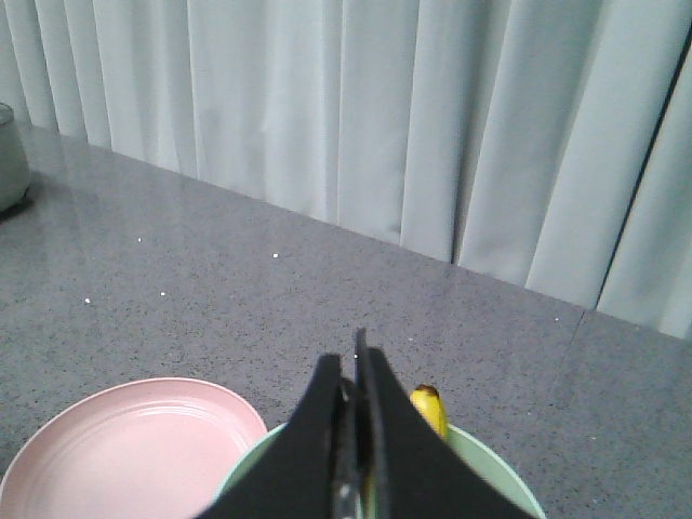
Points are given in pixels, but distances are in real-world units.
How far off is pixel [293, 226] from pixel [496, 227]? approximately 323 mm
1000 mm — is pixel [463, 185] closer than that to the camera? True or false? true
How far away from the viewer does pixel [496, 227] sit? approximately 730 mm
Give me the depth of pixel [531, 464]. approximately 474 mm
Can you tell how far pixel [293, 226] is from the camera? approximately 869 mm
